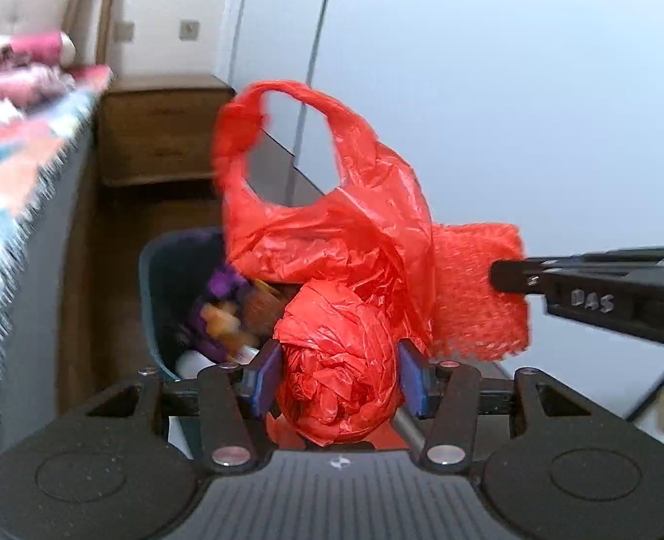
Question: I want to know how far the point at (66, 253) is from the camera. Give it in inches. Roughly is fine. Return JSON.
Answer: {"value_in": 20}

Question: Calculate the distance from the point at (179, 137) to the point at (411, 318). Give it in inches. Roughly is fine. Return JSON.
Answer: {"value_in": 45}

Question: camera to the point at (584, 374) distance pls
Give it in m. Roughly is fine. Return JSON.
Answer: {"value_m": 0.32}

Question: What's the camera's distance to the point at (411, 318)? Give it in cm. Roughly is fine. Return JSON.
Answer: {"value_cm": 15}

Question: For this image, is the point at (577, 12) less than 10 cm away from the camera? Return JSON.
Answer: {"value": false}

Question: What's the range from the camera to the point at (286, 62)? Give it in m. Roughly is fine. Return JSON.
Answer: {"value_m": 0.83}

